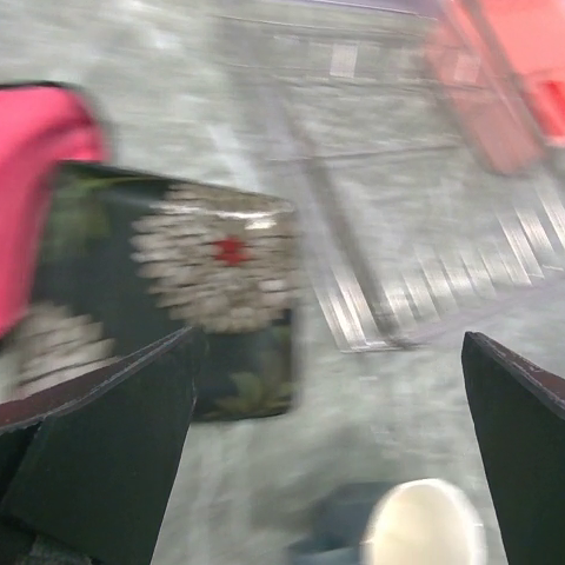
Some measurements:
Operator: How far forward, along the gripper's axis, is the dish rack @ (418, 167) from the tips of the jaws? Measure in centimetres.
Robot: Roughly 38.5 cm.
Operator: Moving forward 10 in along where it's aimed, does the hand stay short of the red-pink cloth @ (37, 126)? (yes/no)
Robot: No.
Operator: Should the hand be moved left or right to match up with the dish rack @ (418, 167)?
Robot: Right.
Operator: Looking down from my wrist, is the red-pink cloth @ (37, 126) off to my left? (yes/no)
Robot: Yes.
